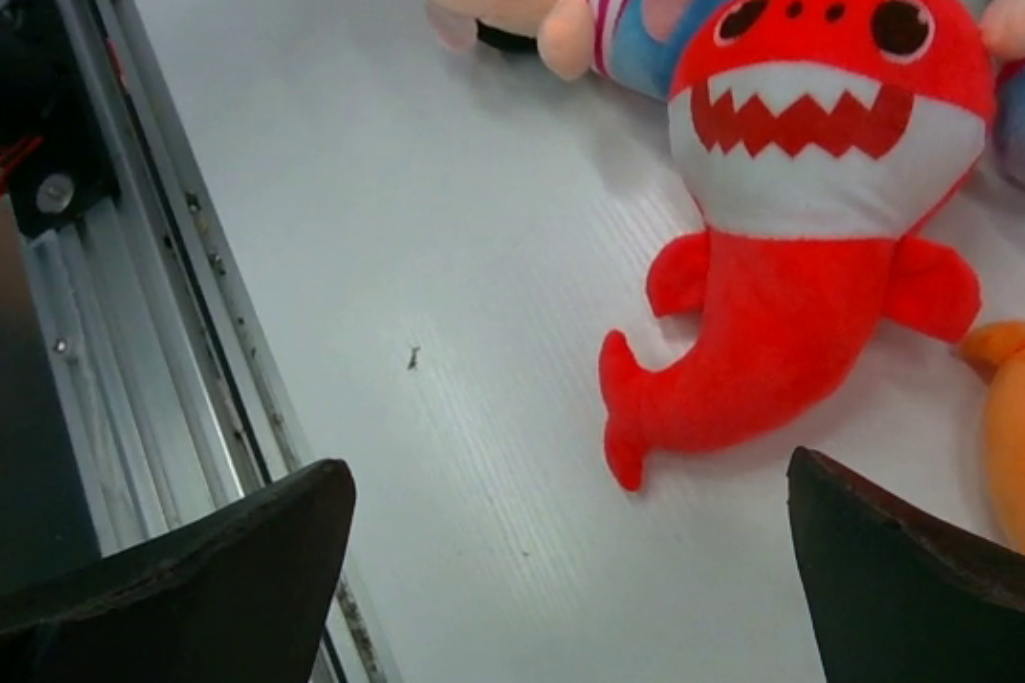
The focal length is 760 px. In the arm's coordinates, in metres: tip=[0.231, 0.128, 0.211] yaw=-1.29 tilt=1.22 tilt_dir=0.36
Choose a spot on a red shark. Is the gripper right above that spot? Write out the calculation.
Red shark: at (830, 110)
Where the gripper would land: (686, 561)
Offset right in the picture ~ 0.069 m
Offset up in the picture ~ 0.134 m
Picture right, in the arm's axes = (cos(yaw), sin(yaw)) = (cos(-1.29), sin(-1.29)) = (0.277, -0.961)
Picture up, in the arm's axes = (-sin(yaw), cos(yaw)) = (0.961, 0.277)
Move = offset right * picture right + offset up * picture up = 0.069 * (0.277, -0.961) + 0.134 * (0.961, 0.277) = (0.148, -0.029) m
New position = tip + move = (0.231, 0.128) + (0.148, -0.029) = (0.379, 0.099) m
Distance to move = sqrt(0.148**2 + (-0.029)**2) = 0.151 m
Lined up (within 0.02 m)? 0.151 >= 0.02, so no
